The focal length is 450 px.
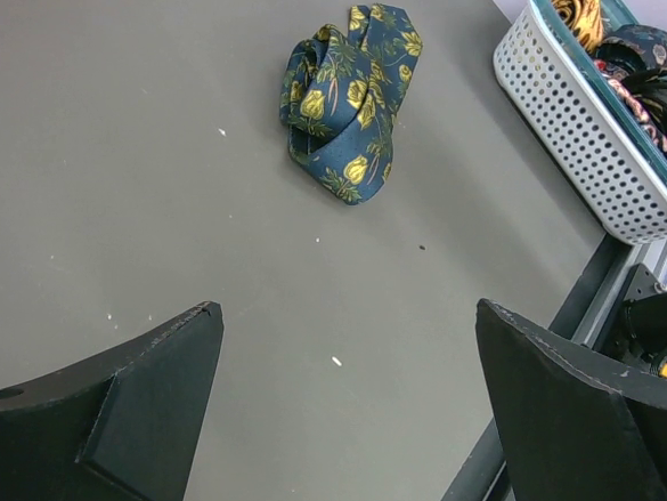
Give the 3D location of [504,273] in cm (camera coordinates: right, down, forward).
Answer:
(16.3, 2.2, 42.0)

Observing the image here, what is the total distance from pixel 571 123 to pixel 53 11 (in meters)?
0.498

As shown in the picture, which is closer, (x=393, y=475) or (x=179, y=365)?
(x=179, y=365)

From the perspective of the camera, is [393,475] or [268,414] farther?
[393,475]

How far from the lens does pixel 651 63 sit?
1.760ft

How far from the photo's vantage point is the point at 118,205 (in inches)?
10.93

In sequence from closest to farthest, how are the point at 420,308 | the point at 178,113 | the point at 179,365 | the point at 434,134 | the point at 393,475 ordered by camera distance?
1. the point at 179,365
2. the point at 393,475
3. the point at 178,113
4. the point at 420,308
5. the point at 434,134

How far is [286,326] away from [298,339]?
0.037ft

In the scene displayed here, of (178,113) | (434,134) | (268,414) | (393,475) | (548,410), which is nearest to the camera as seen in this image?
(548,410)

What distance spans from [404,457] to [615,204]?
1.295 ft

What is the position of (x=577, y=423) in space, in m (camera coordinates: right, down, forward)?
(0.045, 0.032, 0.081)

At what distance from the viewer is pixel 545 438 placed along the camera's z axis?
0.094 meters

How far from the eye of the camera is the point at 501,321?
0.403ft

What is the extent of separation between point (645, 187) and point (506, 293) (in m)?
0.213

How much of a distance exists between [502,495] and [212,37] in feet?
1.396

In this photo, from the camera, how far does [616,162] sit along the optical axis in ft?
1.566

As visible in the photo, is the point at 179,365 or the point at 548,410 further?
the point at 179,365

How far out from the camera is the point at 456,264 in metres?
0.395

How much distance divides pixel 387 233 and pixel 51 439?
319 mm

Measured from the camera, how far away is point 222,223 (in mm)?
306

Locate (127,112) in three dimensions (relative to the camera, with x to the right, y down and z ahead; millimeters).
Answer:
(-140, -94, 305)

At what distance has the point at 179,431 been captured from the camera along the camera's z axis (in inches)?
4.47

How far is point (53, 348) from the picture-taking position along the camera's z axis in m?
0.233
